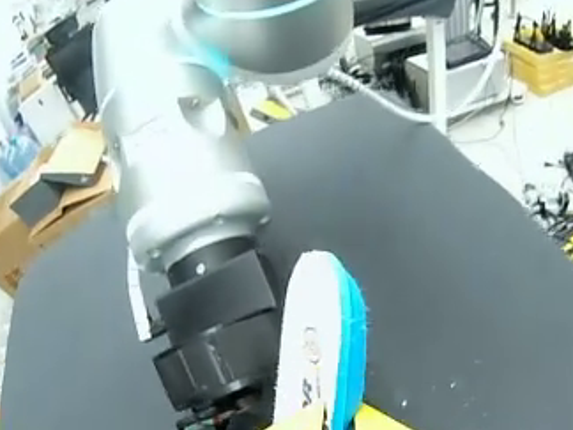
<question>Which is nearest the camera out of the point at [496, 34] and the point at [490, 122]?</question>
<answer>Looks like the point at [490, 122].</answer>
<question>If I'm looking through this camera, how far away is the point at [453, 101]?</question>
<answer>I'd say 152 cm.</answer>
<question>Which has the lower depth value, the point at [101, 344] or the point at [168, 202]?</question>
<answer>The point at [168, 202] is closer to the camera.</answer>
<question>the depth at the point at [338, 115]?</question>
<answer>Roughly 51 cm.</answer>
